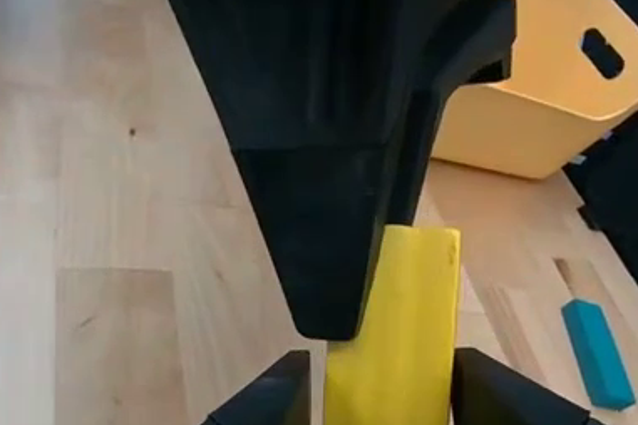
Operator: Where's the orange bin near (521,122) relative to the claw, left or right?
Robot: Right
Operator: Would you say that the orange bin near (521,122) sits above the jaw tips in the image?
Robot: Yes
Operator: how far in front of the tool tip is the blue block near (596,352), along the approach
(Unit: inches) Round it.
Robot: 8 in
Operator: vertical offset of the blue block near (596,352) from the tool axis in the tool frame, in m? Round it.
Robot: Down: 0.10 m
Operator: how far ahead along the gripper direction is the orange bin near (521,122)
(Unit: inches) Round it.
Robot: 12 in
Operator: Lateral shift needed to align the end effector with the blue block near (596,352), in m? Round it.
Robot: Right: 0.16 m
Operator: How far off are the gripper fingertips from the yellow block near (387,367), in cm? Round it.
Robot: 1 cm
